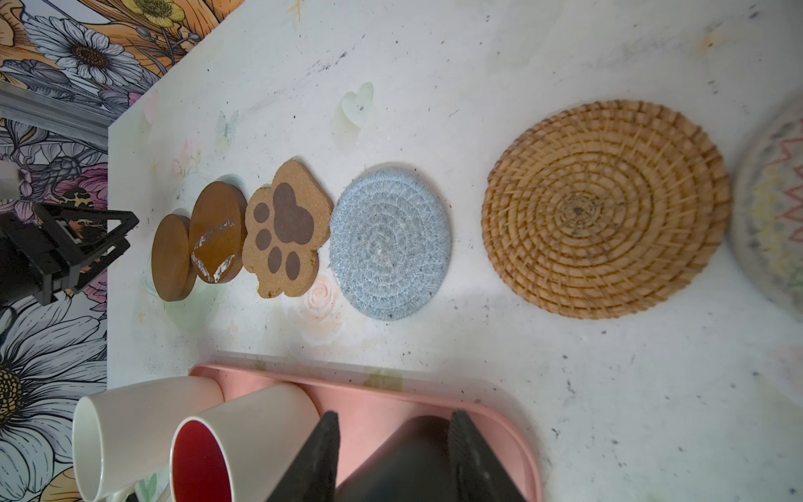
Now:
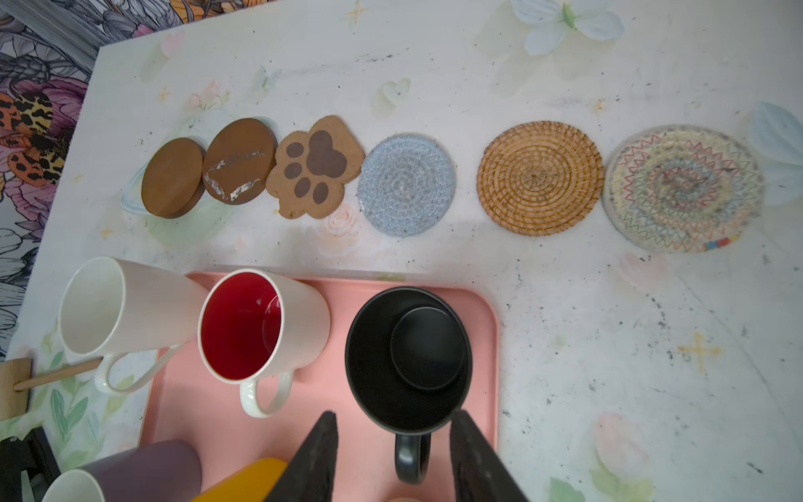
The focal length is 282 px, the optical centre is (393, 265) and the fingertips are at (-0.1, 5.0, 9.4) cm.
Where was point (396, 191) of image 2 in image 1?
[374, 257]
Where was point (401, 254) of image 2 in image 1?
[393, 344]
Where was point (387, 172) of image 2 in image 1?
[360, 231]
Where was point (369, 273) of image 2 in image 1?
[359, 368]
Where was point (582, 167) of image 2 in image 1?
[678, 183]
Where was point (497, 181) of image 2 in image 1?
[514, 228]
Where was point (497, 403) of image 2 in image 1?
out of view
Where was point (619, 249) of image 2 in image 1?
[780, 341]
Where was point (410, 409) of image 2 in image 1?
out of view
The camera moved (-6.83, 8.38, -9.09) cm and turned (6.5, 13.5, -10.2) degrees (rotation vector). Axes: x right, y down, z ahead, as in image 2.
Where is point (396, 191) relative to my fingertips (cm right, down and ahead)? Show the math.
Match in image 1: (374, 257)
Lens distortion: small
Corrected for the turn = (374, 257) rotated by (-6.5, -13.5, 10.2) degrees = (304, 280)
Disparity in x = 304 - 396 = -92 px
Pixels from centre = 304 - 393 = -89 px
Depth = (focal length * move right - pixels from centre * move ahead) / disparity = (282 * (-6.83) - (-89) * (-9.09)) / (-92) = (-1926.06 - 809.01) / (-92) = -2735.07 / (-92) = 29.7 cm
Right of the camera: about 0.3 cm
Down from the camera: about -7.3 cm
Offset = (right, down, depth) - fingertips = (0.3, -7.3, 29.7) - (-0.1, 5.0, 9.4) = (0.4, -12.3, 20.3) cm
Between the fingers? no
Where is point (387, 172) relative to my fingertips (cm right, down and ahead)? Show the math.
Match in image 1: (360, 231)
Lens distortion: small
Corrected for the turn = (360, 231) rotated by (-6.5, -13.5, 10.2) degrees = (294, 250)
Disparity in x = 294 - 387 = -93 px
Pixels from centre = 294 - 393 = -99 px
Depth = (focal length * move right - pixels from centre * move ahead) / disparity = (282 * (-6.83) - (-99) * (-9.09)) / (-93) = (-1926.06 - 899.91) / (-93) = -2825.97 / (-93) = 30.4 cm
Right of the camera: about -0.6 cm
Down from the camera: about -9.4 cm
Offset = (right, down, depth) - fingertips = (-0.6, -9.4, 30.4) - (-0.1, 5.0, 9.4) = (-0.5, -14.4, 21.0) cm
Between the fingers? no
